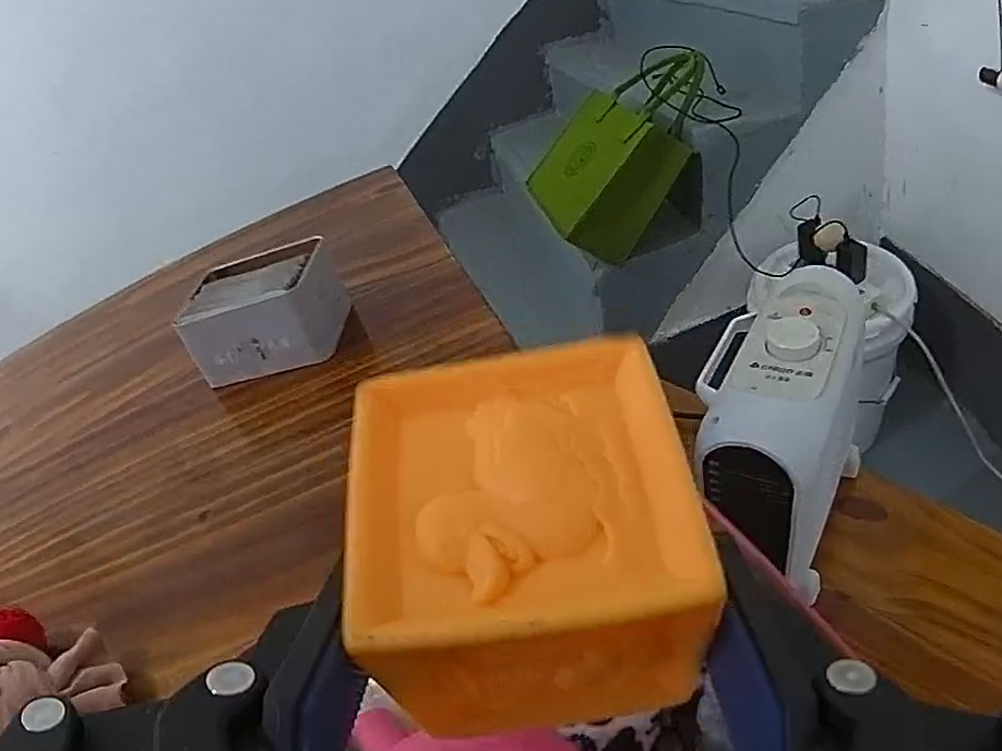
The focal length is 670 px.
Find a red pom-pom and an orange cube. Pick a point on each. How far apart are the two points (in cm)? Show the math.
Red pom-pom: at (8, 622), depth ≈ 26.4 cm
Orange cube: at (529, 548), depth ≈ 9.3 cm
Difference in the image plane ≈ 31.1 cm
Depth difference = 26.4 - 9.3 = 17.1 cm
Total distance = sqrt(difference in the image plane^2 + depth difference^2) = sqrt(31.1^2 + 17.1^2) = 35.5 cm
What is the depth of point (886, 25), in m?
0.989
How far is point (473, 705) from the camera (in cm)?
10.2
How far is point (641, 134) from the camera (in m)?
1.032
